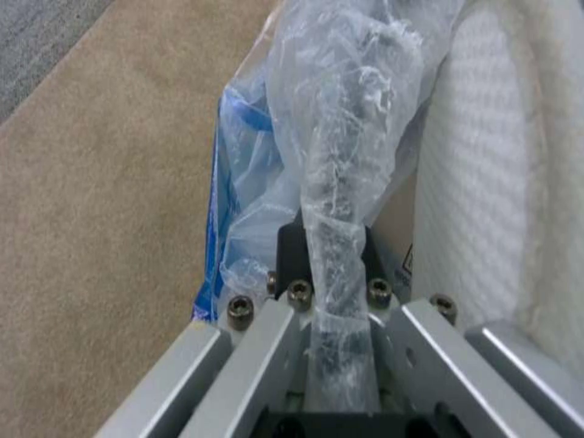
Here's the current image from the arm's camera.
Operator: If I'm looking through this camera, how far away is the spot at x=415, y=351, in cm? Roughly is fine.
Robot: 8
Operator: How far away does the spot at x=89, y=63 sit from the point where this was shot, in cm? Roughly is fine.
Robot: 51
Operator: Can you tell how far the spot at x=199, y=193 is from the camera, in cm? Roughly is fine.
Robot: 42
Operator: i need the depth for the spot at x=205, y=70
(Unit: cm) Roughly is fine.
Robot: 54
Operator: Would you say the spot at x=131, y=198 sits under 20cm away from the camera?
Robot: No
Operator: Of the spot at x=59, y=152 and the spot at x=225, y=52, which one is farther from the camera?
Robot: spot at x=225, y=52
